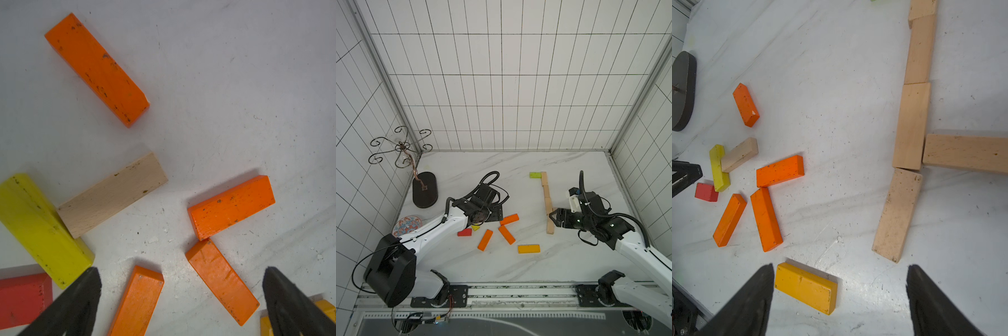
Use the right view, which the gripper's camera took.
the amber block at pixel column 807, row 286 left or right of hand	Left
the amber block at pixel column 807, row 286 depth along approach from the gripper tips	0.086 m
